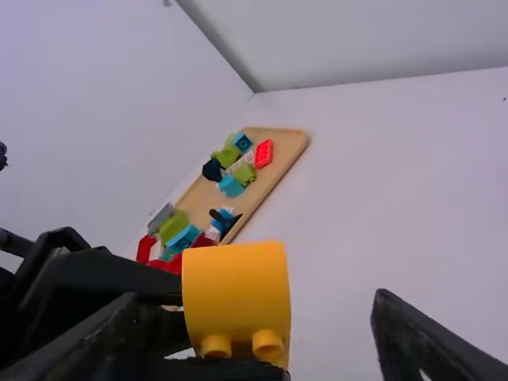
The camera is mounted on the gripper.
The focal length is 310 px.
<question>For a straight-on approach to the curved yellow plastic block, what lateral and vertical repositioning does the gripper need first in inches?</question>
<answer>0.2 inches to the left; 0.3 inches up.</answer>
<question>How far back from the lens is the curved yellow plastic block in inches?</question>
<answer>Approximately 3.6 inches.</answer>
